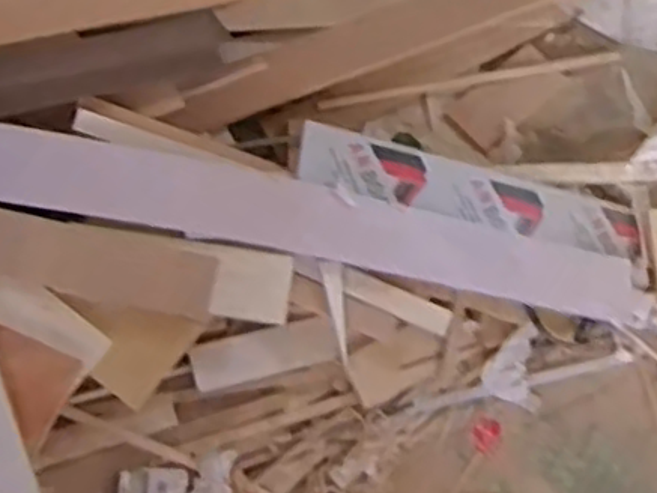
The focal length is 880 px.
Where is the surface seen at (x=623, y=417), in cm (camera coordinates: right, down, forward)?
(49.8, 28.9, 146.7)

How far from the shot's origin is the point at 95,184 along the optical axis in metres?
1.326

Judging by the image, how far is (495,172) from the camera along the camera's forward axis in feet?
5.060

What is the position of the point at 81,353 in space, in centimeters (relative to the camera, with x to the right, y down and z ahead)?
(-34.9, 15.2, 127.0)

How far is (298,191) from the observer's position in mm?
1388

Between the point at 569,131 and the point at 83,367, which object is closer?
the point at 83,367

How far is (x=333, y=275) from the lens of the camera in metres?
1.393

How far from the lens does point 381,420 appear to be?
1432mm

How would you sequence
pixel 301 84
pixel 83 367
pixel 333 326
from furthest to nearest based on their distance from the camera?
pixel 301 84 > pixel 333 326 > pixel 83 367

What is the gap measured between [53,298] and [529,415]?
0.784 m

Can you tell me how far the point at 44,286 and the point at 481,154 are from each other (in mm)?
804

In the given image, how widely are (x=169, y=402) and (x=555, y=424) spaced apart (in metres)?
0.634

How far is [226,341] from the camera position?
1385 millimetres

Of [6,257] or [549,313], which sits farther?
[549,313]

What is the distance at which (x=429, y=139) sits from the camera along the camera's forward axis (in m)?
1.646

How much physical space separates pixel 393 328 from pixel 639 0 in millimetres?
867

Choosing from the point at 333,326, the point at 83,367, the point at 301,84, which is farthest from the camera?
the point at 301,84

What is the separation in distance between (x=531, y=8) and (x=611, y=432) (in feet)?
2.562

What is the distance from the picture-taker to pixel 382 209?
1.437 metres

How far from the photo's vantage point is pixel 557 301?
149.5 centimetres

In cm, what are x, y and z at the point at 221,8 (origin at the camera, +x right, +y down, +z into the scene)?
(-18.3, -41.0, 151.1)

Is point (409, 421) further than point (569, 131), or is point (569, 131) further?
point (569, 131)

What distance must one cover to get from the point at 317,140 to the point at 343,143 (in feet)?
0.142
